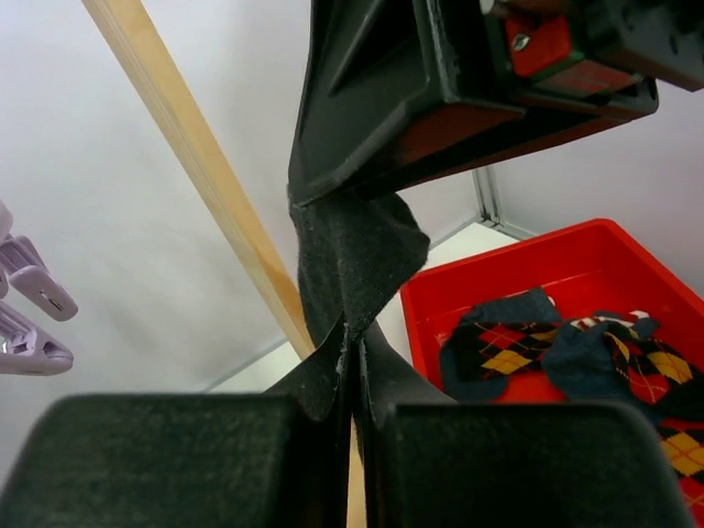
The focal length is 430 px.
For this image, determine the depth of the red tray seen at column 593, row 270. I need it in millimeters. 588 millimeters.
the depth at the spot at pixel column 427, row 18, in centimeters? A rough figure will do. 6 centimeters.
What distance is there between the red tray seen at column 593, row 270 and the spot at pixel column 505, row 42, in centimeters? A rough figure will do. 61 centimeters.
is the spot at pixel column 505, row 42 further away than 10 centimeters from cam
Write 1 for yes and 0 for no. 0
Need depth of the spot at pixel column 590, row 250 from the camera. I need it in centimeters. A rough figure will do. 58 centimeters.
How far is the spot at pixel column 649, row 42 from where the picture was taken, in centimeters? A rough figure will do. 6 centimeters.
